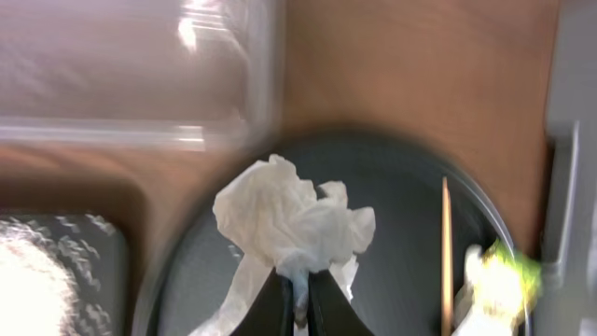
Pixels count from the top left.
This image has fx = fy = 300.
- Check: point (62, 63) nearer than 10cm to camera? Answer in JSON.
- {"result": false}
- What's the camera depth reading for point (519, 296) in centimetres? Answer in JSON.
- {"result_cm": 29.6}
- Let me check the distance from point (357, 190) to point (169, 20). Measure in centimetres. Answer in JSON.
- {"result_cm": 23.8}
